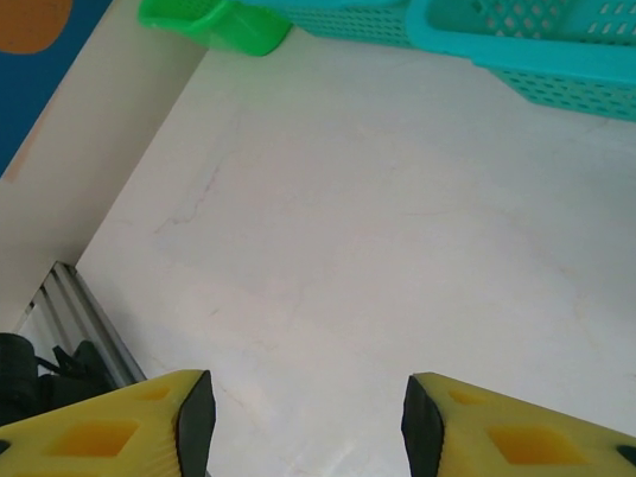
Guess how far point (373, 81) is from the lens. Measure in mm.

~425 mm

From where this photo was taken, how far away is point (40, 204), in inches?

~25.6 in

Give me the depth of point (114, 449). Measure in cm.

~7.2 cm

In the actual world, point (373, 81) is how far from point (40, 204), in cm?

~51.0 cm

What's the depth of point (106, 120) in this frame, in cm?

~66.6 cm

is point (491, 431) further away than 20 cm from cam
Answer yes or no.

no

